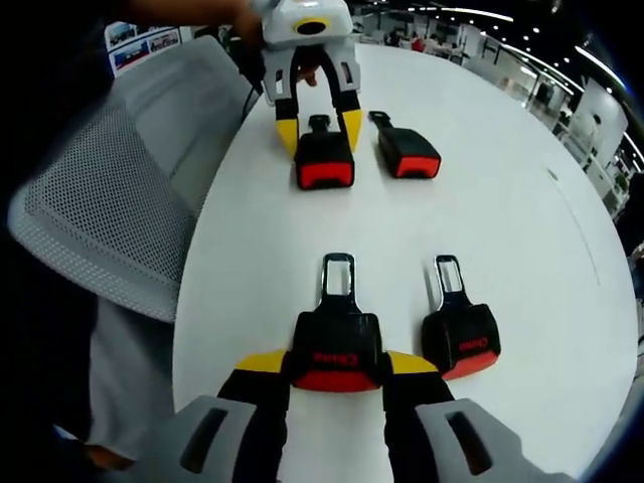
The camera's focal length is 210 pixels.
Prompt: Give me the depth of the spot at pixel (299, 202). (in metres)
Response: 0.187 metres

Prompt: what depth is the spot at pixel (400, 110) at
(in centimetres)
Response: 29.0 centimetres

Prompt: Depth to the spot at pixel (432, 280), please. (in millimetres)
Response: 150 millimetres

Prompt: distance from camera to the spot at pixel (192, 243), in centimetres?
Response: 17.0 centimetres

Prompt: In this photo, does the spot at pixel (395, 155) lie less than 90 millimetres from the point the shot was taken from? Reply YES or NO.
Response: NO

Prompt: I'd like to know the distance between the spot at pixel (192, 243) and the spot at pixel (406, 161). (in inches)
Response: 8.4 inches

